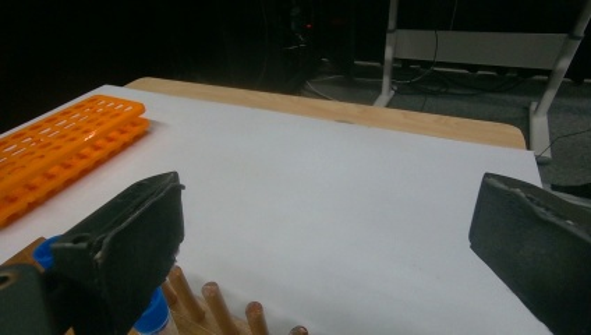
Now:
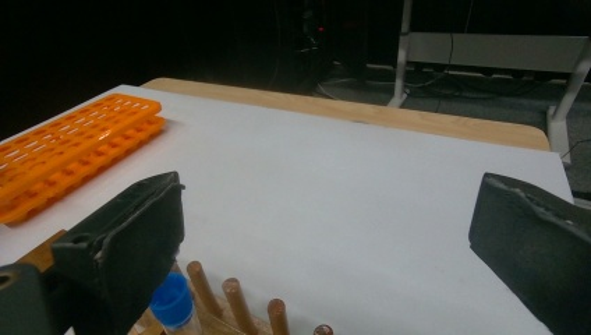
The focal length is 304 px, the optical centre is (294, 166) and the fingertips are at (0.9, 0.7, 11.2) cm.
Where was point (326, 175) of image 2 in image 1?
[311, 176]
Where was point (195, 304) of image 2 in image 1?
[175, 309]
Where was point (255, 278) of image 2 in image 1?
[242, 281]
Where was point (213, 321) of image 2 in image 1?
[191, 326]
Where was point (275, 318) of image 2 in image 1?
[252, 320]
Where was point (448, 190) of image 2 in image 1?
[430, 190]
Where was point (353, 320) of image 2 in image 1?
[343, 323]
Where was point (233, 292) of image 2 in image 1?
[212, 296]
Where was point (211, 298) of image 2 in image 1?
[193, 301]
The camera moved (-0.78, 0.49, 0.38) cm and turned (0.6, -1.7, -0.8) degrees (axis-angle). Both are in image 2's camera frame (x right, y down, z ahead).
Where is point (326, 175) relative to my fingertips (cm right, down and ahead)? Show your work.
Match in image 1: (311, 176)
Lens distortion: small
Without the rotation = (311, 176) rotated by (-0.6, 1.7, 0.8) degrees = (320, 180)
Disparity in x = 320 - 326 = -6 px, too small to triangulate
Estimated depth: about 36.2 cm
Right of the camera = (x - centre x) * depth / focal length = (326 - 294) * 36.2 / 304 = 3.8 cm
Down from the camera = (y - centre y) * depth / focal length = (175 - 166) * 36.2 / 304 = 1.1 cm
Offset = (right, down, depth) - fingertips = (3.8, 1.1, 36.2) - (0.9, 0.7, 11.2) = (2.9, 0.4, 25.0) cm
Between the fingers? no
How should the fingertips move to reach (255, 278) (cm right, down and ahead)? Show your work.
Match in image 1: (242, 281)
Lens distortion: small
Without the rotation = (242, 281) rotated by (-0.6, 1.7, 0.8) degrees = (249, 283)
Disparity in x = 249 - 255 = -6 px, too small to triangulate
Estimated depth: about 26.2 cm
Right of the camera = (x - centre x) * depth / focal length = (255 - 294) * 26.2 / 304 = -3.4 cm
Down from the camera = (y - centre y) * depth / focal length = (278 - 166) * 26.2 / 304 = 9.7 cm
Offset = (right, down, depth) - fingertips = (-3.4, 9.7, 26.2) - (0.9, 0.7, 11.2) = (-4.3, 9.0, 15.0) cm
Between the fingers? no
